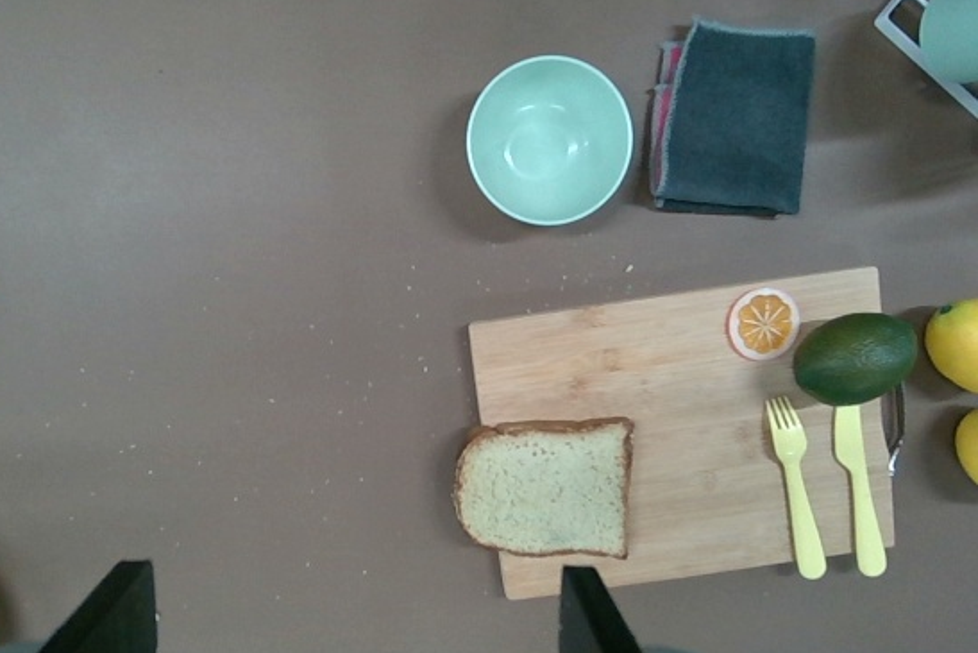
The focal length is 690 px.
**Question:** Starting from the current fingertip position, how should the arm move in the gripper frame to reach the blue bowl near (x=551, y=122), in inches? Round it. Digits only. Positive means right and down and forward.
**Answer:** [+5, -7, +15]

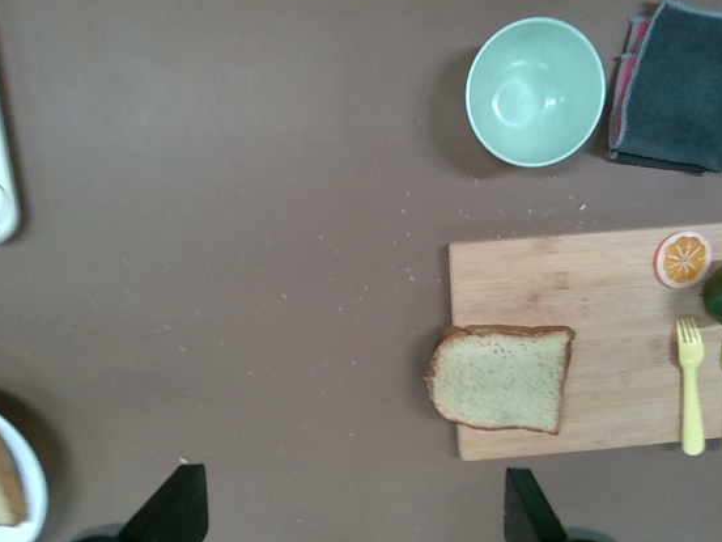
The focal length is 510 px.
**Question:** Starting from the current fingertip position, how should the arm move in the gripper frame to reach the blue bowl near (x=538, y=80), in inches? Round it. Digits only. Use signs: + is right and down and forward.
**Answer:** [+6, -9, +13]

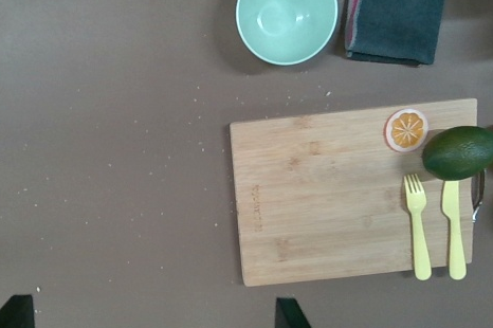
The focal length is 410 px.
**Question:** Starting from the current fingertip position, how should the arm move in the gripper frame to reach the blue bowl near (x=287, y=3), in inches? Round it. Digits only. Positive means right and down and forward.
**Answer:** [+6, -8, +15]

